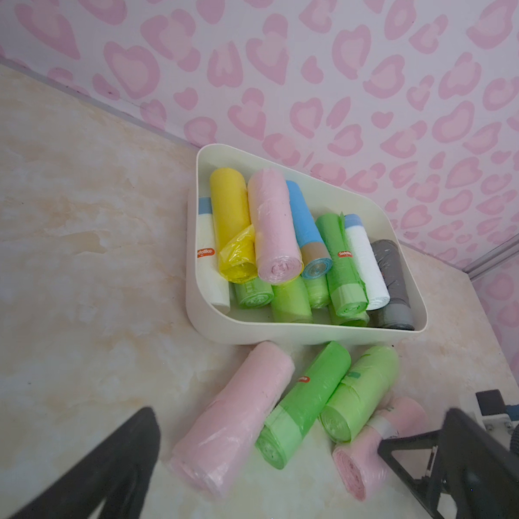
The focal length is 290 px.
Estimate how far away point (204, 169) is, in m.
0.395
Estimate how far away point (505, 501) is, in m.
0.067
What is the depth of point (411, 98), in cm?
48.1
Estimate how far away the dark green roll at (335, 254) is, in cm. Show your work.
Physical size ≈ 14.9 cm
Edges: (323, 214), (353, 315)
Size in pixels = sqrt((353 - 323)^2 + (315 - 214)^2) = 105 px
Distance = focal length * physical size / size in pixels = 290 * 14.9 / 105 = 41.2 cm
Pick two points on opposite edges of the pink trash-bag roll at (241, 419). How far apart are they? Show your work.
Physical size ≈ 5.2 cm
Edges: (210, 402), (261, 430)
Size in pixels = sqrt((261 - 210)^2 + (430 - 402)^2) = 58 px
